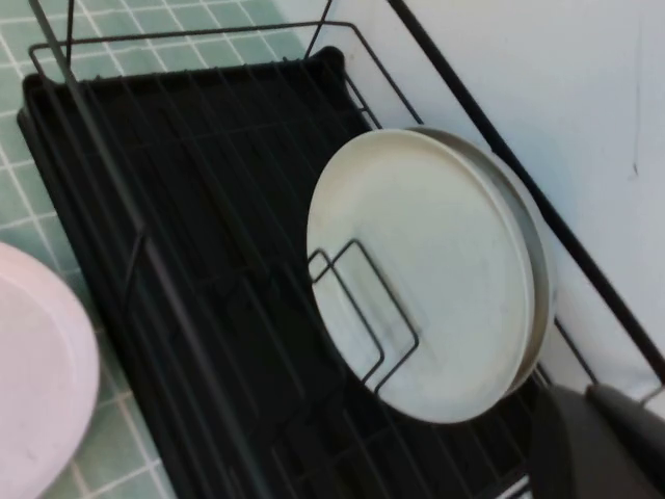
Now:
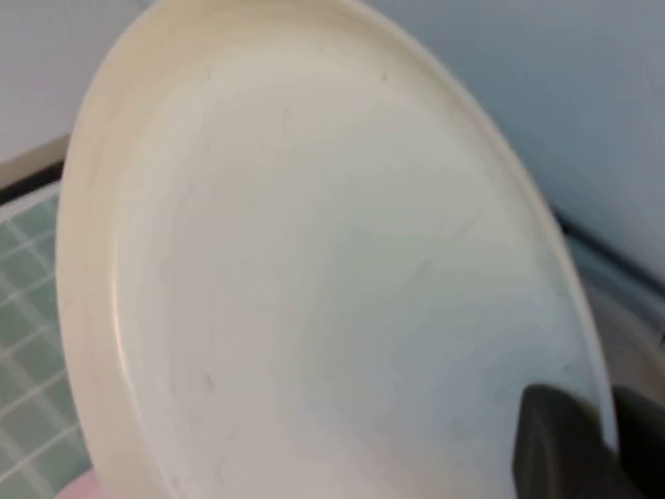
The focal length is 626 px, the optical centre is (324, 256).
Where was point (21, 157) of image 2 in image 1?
out of view
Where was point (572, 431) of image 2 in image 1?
on the gripper
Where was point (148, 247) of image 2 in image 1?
out of view
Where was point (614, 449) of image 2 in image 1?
on the gripper
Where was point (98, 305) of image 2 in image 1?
out of view
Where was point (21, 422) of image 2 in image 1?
out of view
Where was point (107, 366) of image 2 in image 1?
out of view
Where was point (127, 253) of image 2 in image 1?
out of view
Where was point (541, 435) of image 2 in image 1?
on the gripper
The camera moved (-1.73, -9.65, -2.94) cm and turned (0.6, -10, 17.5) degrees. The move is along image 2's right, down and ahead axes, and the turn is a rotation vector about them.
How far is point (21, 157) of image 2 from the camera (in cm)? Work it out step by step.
Same point in image 1: out of view, so can't triangulate
Depth ≈ 60.0 cm
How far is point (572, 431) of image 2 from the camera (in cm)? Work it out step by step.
Same point in image 1: it moves with the camera, so can't triangulate
Depth ≈ 9.4 cm
